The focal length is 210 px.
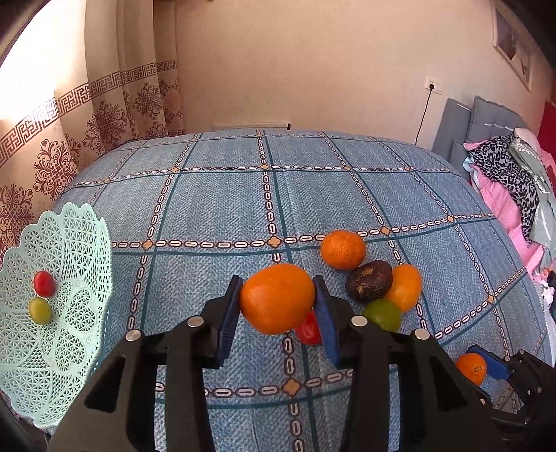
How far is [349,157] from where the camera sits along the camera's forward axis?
34.2cm

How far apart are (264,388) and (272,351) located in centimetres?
3.0

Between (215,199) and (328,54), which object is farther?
(328,54)

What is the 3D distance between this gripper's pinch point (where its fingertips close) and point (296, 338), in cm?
5.3

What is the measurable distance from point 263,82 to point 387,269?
110.8 cm

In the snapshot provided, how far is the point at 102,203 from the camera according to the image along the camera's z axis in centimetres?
22.1

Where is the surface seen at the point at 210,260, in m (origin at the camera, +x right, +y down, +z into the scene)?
(-0.059, 0.029, 0.186)

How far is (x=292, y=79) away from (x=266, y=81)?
0.140m

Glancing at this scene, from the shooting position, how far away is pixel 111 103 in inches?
15.08

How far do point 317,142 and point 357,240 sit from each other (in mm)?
263

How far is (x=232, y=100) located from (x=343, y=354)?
1.187 metres

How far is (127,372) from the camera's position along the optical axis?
0.150ft

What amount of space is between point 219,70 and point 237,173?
944 millimetres

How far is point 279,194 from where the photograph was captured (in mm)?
253

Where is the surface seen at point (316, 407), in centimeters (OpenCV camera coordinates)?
(2.9, 12.5, 10.8)

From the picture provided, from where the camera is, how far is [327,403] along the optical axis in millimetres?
110

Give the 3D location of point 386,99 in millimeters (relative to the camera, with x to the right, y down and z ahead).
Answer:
(671, -775, 998)

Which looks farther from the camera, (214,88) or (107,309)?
(214,88)

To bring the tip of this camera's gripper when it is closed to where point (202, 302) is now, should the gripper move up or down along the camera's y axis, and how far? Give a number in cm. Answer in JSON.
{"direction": "down", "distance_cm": 2.5}

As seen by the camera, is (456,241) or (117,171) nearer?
(456,241)

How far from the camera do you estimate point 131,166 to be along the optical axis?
0.288 meters

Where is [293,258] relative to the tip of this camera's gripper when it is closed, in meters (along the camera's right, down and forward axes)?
(0.016, -0.007, 0.064)

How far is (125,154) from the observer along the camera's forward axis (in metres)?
0.325

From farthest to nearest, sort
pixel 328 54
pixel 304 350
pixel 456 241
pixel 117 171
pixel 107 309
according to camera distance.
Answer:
pixel 328 54 → pixel 117 171 → pixel 456 241 → pixel 304 350 → pixel 107 309

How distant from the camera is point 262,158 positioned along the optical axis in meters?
0.314

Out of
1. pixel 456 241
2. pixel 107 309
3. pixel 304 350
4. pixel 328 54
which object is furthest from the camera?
pixel 328 54

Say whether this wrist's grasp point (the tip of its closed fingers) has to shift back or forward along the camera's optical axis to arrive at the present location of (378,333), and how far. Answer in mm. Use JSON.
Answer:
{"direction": "back", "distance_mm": 61}
